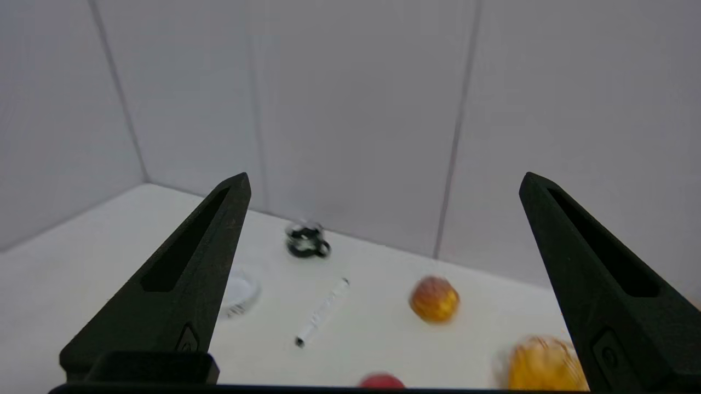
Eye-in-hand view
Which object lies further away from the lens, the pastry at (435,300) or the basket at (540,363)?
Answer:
the pastry
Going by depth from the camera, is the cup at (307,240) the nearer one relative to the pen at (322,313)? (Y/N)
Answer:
N
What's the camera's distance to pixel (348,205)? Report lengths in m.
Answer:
approx. 0.748 m
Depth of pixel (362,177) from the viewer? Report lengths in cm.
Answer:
approx. 70.0 cm
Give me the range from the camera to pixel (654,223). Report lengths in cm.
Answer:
approx. 53.7 cm
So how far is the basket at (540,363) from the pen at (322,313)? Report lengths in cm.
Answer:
approx. 32.4 cm
